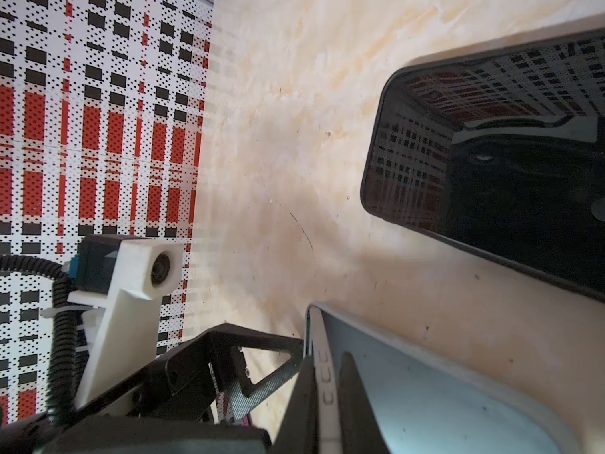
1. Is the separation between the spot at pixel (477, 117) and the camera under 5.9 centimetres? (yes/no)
No
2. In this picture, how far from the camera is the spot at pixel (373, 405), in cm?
15.1 centimetres
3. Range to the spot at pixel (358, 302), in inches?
6.6 inches
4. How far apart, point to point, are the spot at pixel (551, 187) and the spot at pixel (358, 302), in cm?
11.2 centimetres
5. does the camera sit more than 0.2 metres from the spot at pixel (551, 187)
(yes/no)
No
